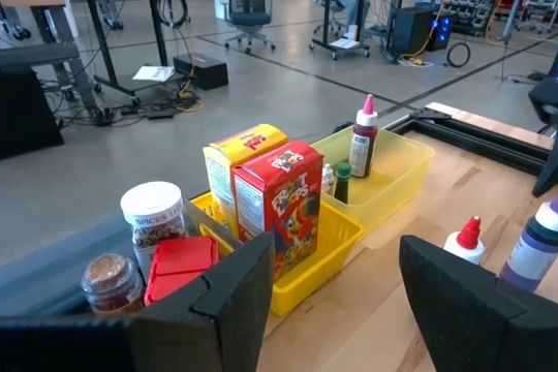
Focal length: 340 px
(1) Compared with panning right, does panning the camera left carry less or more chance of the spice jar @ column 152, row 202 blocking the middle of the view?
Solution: More.
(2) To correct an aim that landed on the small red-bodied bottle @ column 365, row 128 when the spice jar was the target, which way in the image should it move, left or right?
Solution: Left.
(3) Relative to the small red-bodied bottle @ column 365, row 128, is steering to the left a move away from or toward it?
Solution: Away from.
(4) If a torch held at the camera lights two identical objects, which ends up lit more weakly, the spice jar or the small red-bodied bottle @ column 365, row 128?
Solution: The small red-bodied bottle.
